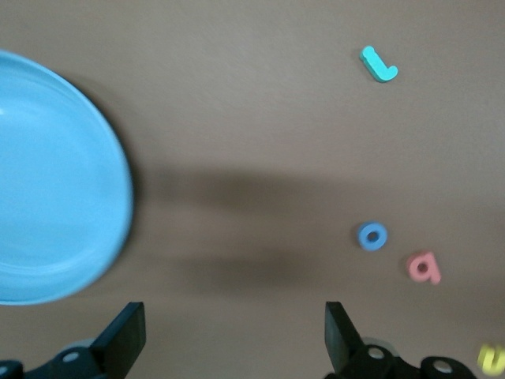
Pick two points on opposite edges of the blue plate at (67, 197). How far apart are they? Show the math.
Actual span ≈ 16.9 cm
Opposite edges: (66, 81), (66, 295)
Apparent span = 295 − 81 = 214 px
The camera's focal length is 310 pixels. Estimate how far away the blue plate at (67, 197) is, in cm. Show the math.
Distance from the camera = focal length × actual span / apparent span = 310 × 16.9 / 214 = 24.5 cm
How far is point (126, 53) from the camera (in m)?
0.24
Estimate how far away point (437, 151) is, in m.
0.26
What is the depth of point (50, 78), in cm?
22.2
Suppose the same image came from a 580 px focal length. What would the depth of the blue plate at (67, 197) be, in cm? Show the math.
Distance from the camera = focal length × actual span / apparent span = 580 × 16.9 / 214 = 45.8 cm
